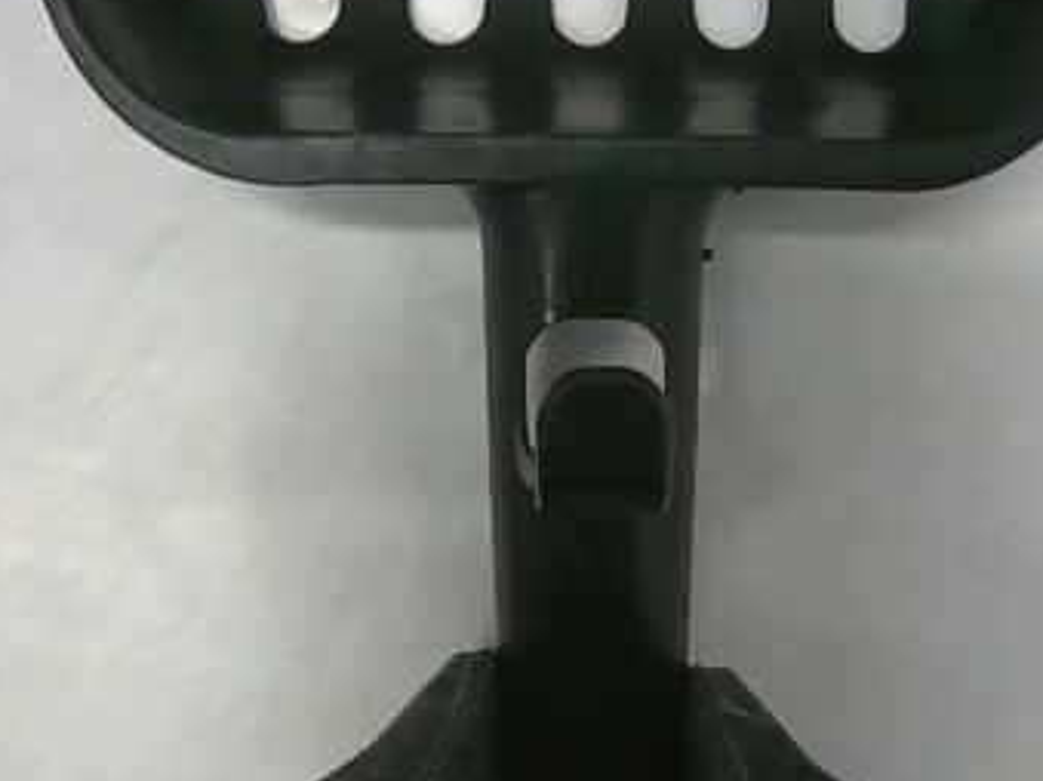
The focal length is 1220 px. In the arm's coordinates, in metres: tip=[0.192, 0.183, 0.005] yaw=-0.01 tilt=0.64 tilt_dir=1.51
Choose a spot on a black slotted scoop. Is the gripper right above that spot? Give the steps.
Black slotted scoop: at (589, 106)
Spot straight below the gripper: (594, 692)
Gap right in the picture ~ -0.002 m
Gap up in the picture ~ 0.067 m
Picture right, in the arm's axes = (cos(yaw), sin(yaw)) = (cos(-0.01), sin(-0.01)) = (1.000, -0.010)
Picture up, in the arm's axes = (-sin(yaw), cos(yaw)) = (0.010, 1.000)
Move = gap right * picture right + gap up * picture up = -0.002 * (1.000, -0.010) + 0.067 * (0.010, 1.000) = (-0.001, 0.067) m
Goal = tip + move = (0.192, 0.183) + (-0.001, 0.067) = (0.191, 0.250) m
Length of the move = sqrt((-0.001)**2 + 0.067**2) = 0.067 m
Lined up (within 0.02 m)? 0.067 >= 0.02, so no
